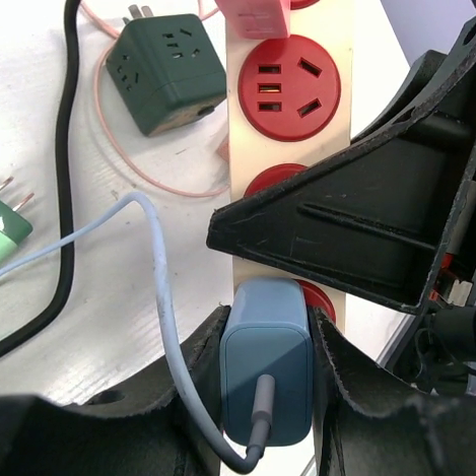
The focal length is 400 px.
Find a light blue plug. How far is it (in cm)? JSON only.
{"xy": [265, 339], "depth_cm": 11.4}
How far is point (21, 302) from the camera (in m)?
0.223
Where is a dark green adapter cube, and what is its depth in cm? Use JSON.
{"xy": [163, 65], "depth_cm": 24.2}
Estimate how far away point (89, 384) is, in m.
0.239
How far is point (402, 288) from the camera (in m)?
0.139
